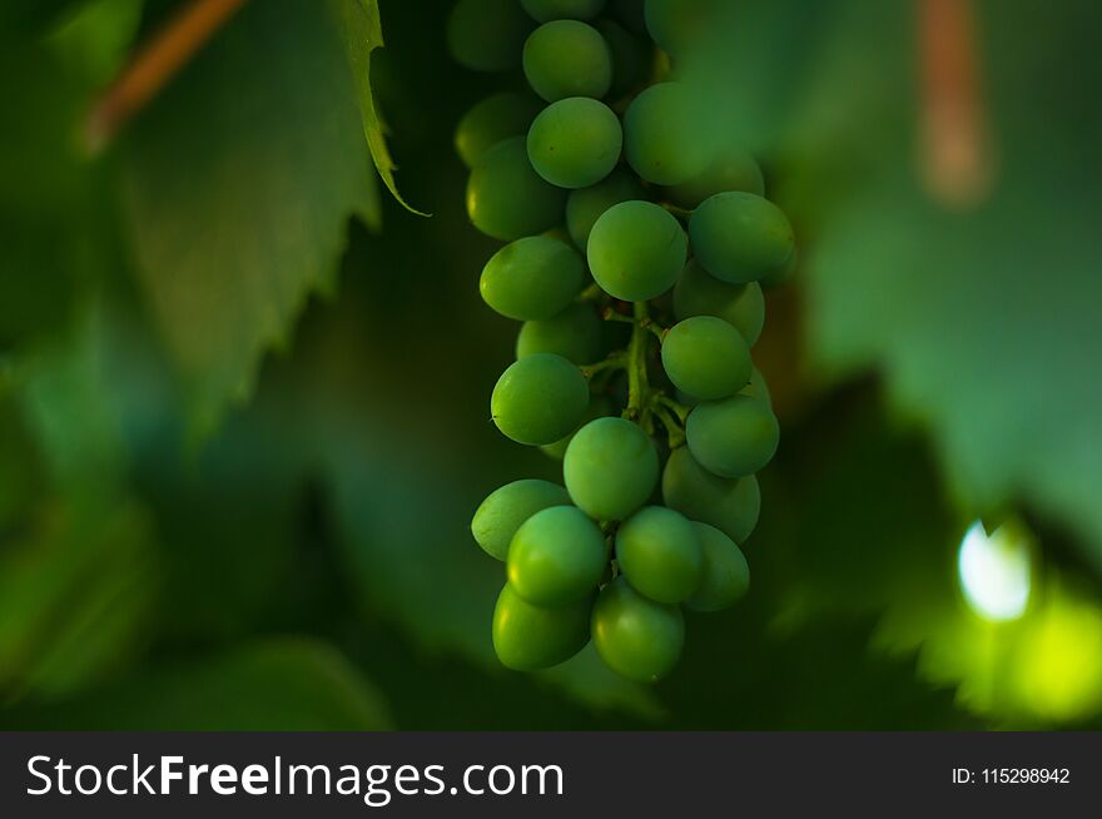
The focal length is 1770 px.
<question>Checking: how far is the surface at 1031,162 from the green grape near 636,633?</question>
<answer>0.094 m.</answer>
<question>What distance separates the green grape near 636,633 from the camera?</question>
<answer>0.247 m.</answer>
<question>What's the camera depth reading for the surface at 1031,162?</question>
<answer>0.268 m.</answer>
